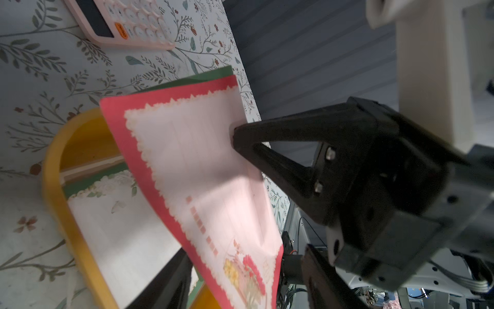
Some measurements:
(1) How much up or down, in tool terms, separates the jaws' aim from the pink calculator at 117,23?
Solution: 12.4 centimetres up
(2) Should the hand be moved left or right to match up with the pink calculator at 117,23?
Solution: Left
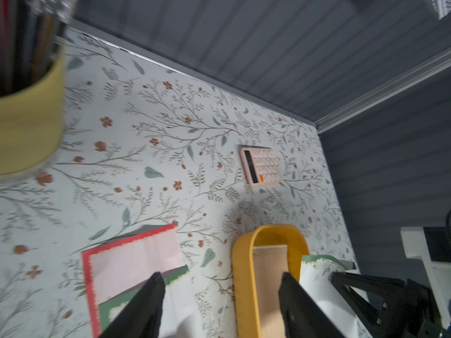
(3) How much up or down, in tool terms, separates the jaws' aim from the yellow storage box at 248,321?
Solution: 22.4 centimetres down
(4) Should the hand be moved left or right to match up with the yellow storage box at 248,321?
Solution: Right
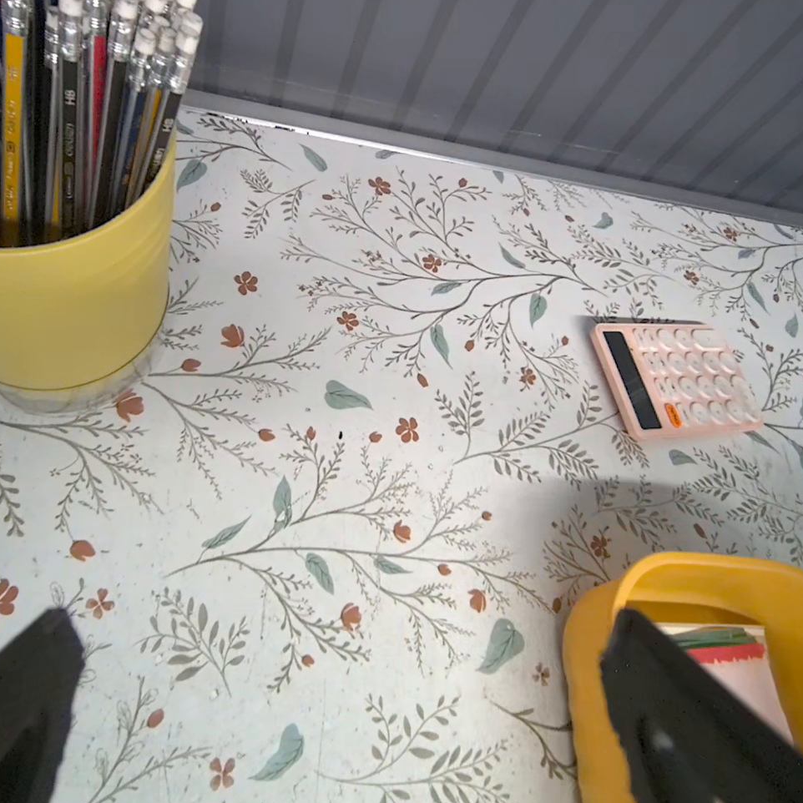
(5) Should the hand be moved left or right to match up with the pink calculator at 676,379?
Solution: Right
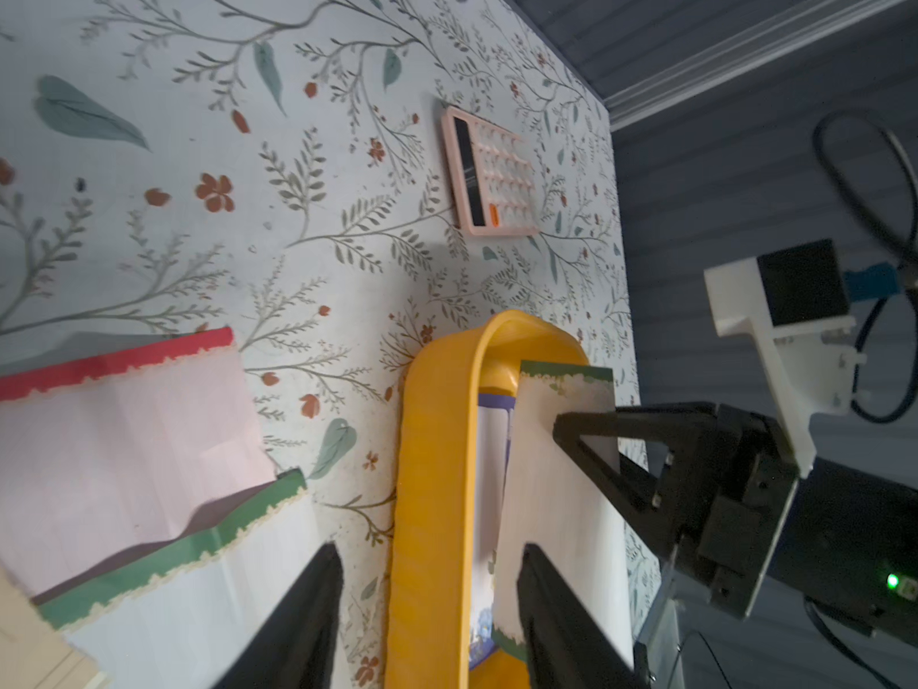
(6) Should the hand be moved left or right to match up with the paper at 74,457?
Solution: Left
